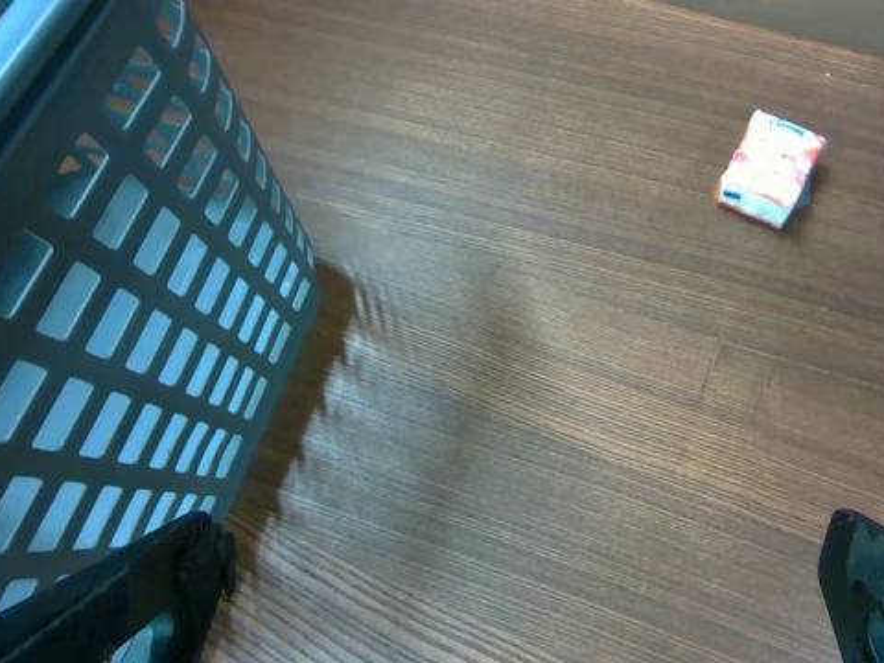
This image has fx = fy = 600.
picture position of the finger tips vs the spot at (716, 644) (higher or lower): higher
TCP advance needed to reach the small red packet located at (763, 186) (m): 0.34
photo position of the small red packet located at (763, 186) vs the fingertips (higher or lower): higher
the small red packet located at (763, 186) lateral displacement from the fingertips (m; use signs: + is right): +0.16
